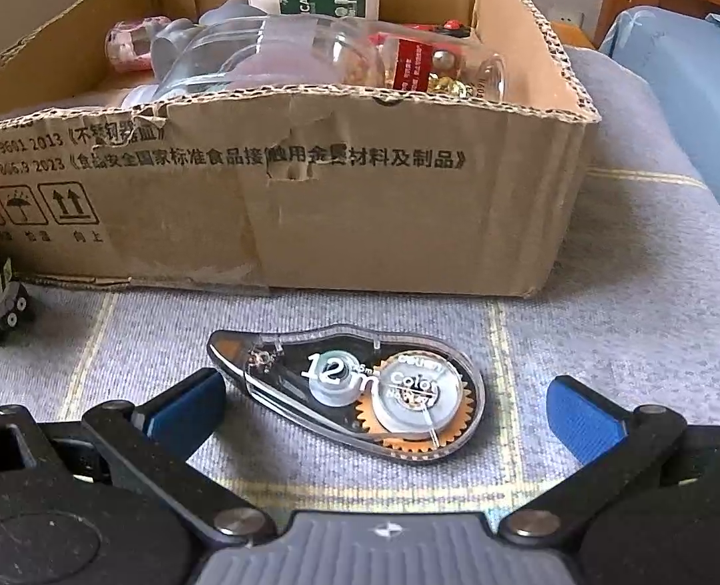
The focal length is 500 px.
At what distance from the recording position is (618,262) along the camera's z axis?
0.612ft

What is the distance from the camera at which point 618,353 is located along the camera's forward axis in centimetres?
16.0

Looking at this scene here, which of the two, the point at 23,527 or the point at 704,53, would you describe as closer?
the point at 23,527

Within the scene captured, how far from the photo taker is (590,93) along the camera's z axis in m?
0.278

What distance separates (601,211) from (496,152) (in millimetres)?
113

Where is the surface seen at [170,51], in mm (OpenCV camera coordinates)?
(-92, -112, 203)

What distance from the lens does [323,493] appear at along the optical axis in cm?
13.6

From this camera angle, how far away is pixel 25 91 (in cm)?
19.9

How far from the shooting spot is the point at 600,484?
64 millimetres

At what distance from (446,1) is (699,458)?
1.076 feet

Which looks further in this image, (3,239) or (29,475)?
(3,239)

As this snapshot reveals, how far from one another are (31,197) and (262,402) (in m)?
0.108

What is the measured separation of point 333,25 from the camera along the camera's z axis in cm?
16.2

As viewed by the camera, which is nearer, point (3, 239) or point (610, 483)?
point (610, 483)

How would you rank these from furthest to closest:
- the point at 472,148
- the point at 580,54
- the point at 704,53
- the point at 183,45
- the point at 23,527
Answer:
the point at 704,53
the point at 580,54
the point at 183,45
the point at 472,148
the point at 23,527

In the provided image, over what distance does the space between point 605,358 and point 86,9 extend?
32.9 centimetres

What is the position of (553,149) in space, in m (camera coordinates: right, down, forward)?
(0.050, -0.037, 0.119)

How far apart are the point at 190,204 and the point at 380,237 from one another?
0.193ft

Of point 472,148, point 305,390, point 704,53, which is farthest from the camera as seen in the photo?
point 704,53

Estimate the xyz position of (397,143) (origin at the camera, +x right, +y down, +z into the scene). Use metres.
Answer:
(0.009, -0.038, 0.122)

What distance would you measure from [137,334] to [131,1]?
0.831 feet

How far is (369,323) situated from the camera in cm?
17.0

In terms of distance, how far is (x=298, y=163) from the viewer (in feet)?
0.426
